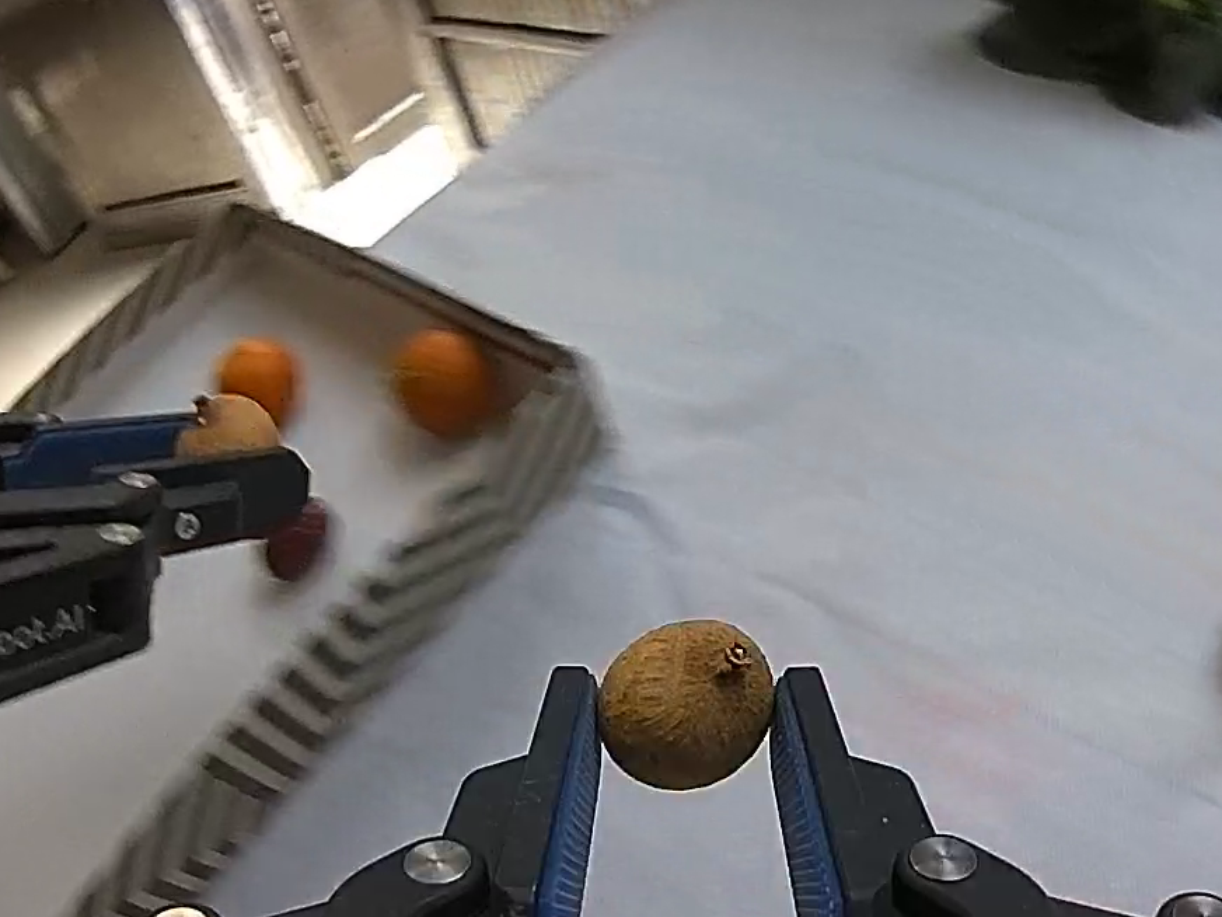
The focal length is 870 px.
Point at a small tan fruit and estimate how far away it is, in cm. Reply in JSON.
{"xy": [688, 686], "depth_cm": 11.2}
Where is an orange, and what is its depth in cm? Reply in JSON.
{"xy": [439, 376], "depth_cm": 25.2}
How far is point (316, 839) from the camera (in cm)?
20.0
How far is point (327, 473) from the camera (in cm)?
27.4
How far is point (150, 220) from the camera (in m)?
1.964
